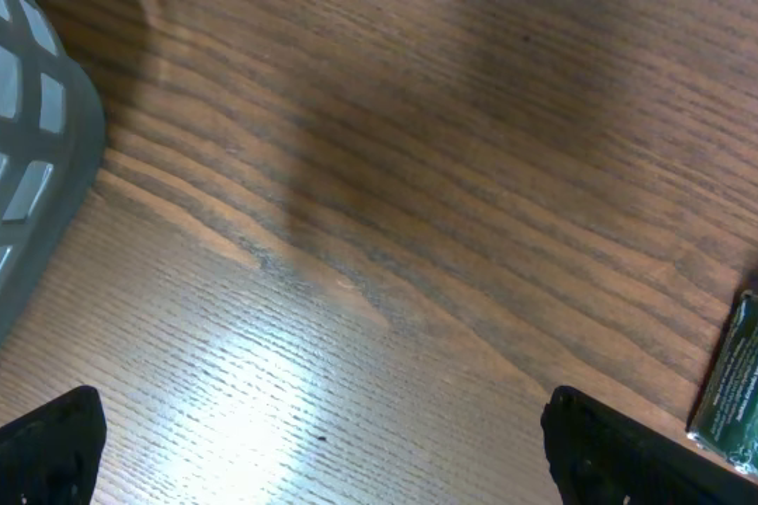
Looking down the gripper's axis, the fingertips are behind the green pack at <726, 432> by 5.4 cm.
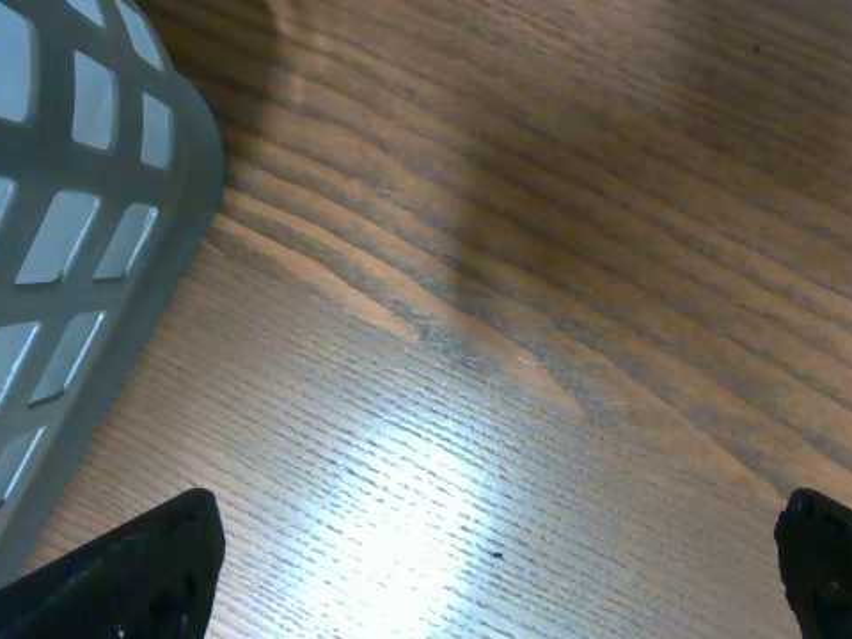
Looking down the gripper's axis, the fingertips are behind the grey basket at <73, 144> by 5.2 cm.
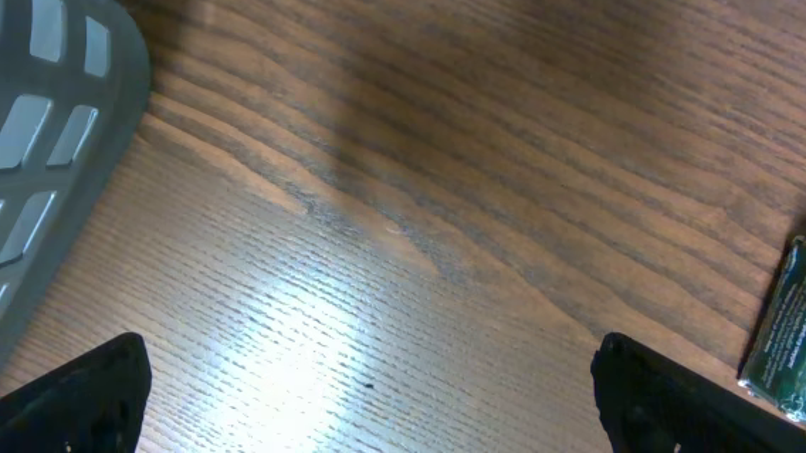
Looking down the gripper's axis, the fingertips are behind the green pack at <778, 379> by 5.4 cm.
